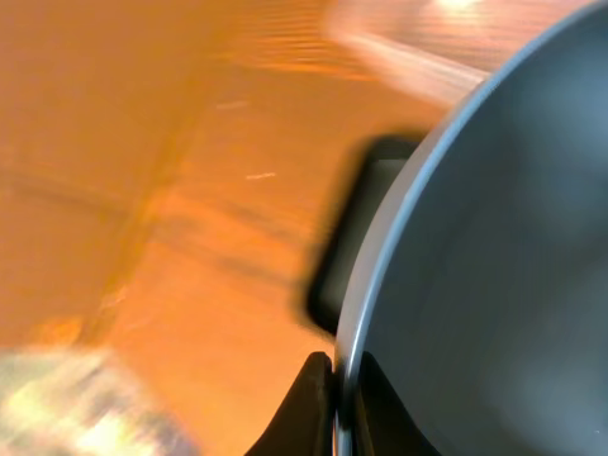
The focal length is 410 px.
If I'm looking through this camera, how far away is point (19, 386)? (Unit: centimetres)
It's 58.9 centimetres away.
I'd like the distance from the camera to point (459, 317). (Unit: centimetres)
Approximately 11.8 centimetres.
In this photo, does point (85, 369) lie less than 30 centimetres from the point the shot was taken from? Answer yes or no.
no
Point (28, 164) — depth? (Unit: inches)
Roughly 20.1 inches from the viewpoint.
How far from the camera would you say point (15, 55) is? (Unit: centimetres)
Estimated at 46.8 centimetres.
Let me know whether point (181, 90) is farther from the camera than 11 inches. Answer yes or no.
yes
